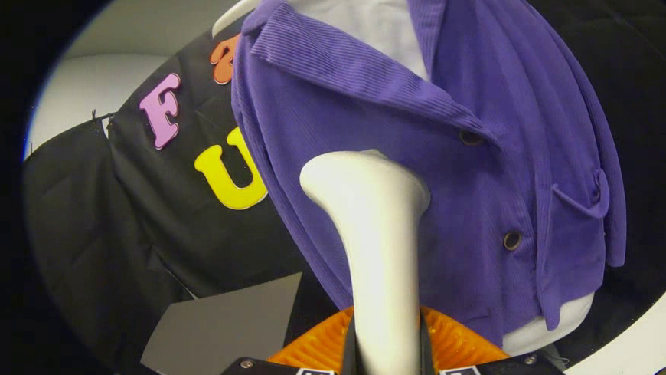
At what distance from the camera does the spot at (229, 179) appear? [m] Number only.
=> 0.885
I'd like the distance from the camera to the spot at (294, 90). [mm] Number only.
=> 219
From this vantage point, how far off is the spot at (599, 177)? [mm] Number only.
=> 146
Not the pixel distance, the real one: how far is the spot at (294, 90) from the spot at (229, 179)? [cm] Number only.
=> 75.5
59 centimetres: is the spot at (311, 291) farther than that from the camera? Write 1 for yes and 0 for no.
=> 0
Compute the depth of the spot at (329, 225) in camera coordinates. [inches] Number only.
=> 10.0
